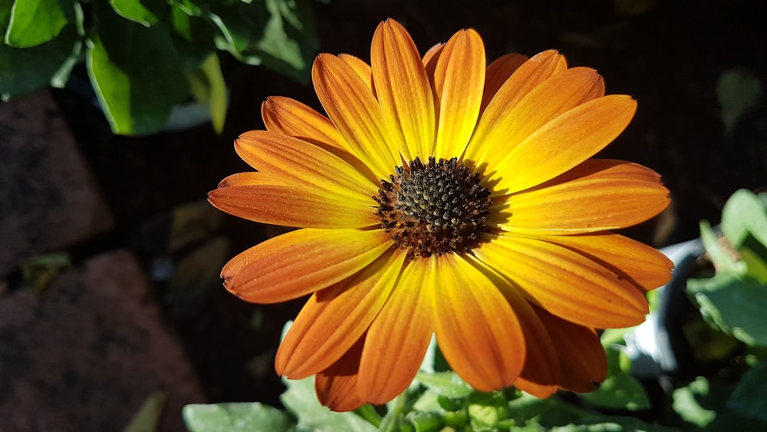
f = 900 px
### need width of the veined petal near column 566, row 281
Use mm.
~8 mm

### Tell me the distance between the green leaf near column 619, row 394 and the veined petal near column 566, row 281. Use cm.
~5.1 cm

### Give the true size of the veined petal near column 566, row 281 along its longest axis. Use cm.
~2.3 cm

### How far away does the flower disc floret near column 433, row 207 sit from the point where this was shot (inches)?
~5.6 in

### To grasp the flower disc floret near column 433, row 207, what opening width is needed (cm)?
~1.5 cm

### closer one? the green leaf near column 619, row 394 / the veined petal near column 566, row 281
the veined petal

